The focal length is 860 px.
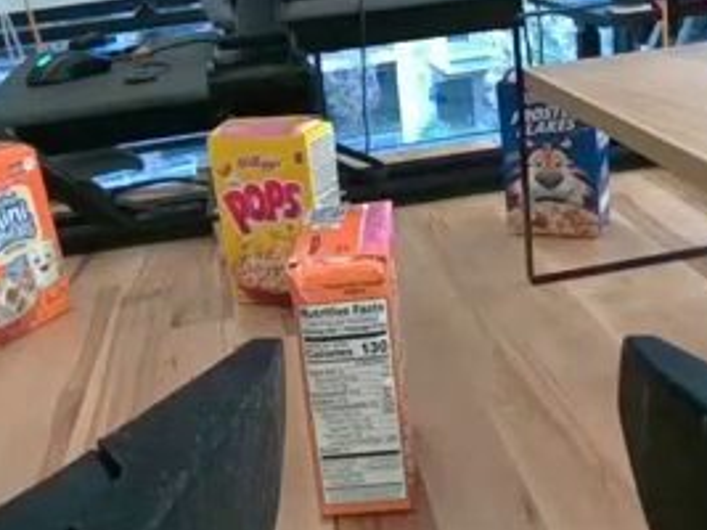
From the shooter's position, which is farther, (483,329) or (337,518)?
(483,329)

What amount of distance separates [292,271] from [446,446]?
0.14 m

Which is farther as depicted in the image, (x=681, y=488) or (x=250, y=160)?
(x=250, y=160)

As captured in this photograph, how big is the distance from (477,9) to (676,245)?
0.61 metres

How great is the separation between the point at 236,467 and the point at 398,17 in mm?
1089

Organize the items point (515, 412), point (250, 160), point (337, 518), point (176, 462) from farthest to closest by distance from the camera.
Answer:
point (250, 160)
point (515, 412)
point (337, 518)
point (176, 462)

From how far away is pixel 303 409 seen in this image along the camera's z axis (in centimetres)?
47.7

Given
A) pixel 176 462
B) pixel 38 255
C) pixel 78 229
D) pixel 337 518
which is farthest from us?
pixel 78 229

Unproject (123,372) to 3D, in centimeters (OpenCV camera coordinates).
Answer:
(-14.2, 6.6, 54.1)

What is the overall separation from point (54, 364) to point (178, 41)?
96.1 centimetres

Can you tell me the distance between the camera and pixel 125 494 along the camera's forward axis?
0.07 m

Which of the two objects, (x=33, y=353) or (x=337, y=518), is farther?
(x=33, y=353)

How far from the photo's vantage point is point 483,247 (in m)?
0.66

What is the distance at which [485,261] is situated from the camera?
24.89 inches

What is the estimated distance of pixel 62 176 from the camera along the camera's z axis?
0.73 m

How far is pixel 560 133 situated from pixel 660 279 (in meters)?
0.13

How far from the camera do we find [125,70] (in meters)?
1.26

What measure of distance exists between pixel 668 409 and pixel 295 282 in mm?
259

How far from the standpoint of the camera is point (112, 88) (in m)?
1.16

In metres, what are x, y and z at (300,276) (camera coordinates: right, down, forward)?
(-0.021, 0.004, 0.342)

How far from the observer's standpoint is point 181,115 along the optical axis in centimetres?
108.5

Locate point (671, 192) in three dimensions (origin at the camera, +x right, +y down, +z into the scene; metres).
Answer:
(0.271, -0.062, 0.722)

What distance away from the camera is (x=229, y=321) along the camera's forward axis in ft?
1.93
